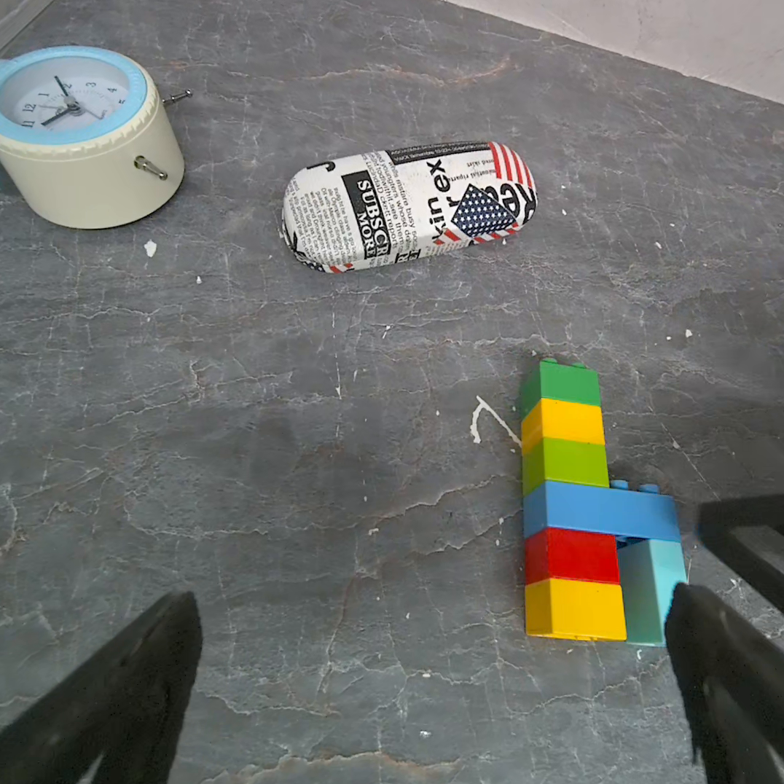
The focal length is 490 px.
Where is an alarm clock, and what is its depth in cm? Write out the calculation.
Location: (68, 134)
Endpoints: (35, 212), (105, 49)
Apparent size = √((105 − 35)² + (212 − 49)²) = 177 px
Real size ≈ 9.0 cm
Depth = focal length × real size / apparent size = 490 × 9.0 / 177 = 24.9 cm
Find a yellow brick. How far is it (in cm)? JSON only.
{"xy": [574, 610], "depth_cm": 19.8}
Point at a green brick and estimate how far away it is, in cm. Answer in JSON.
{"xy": [559, 459], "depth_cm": 22.8}
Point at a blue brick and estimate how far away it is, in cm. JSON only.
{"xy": [574, 507], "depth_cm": 21.8}
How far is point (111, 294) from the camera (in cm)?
25.7
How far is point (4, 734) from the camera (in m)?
0.061
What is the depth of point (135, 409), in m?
0.233
